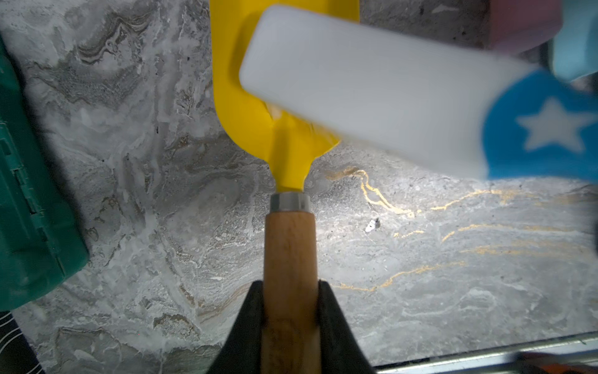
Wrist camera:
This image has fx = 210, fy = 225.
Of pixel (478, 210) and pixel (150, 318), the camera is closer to pixel (478, 210).
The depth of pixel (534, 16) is 10.3cm.
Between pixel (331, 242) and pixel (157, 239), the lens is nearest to pixel (331, 242).
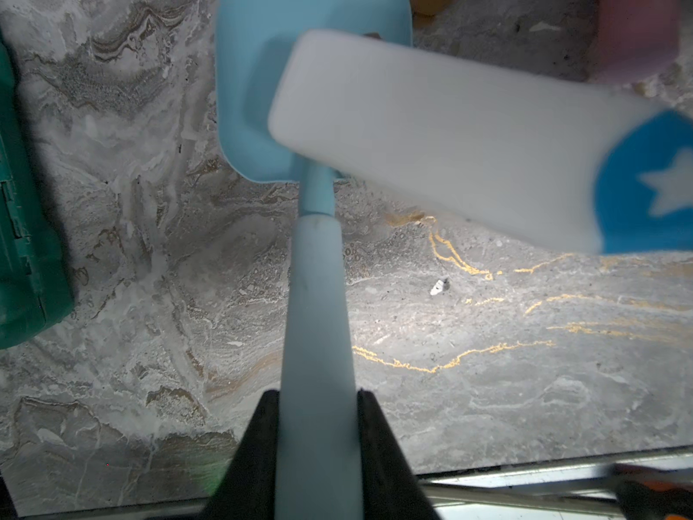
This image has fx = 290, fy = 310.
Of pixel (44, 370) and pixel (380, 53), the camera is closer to pixel (380, 53).
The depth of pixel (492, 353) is 19.7cm.
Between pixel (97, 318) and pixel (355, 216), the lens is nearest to pixel (355, 216).
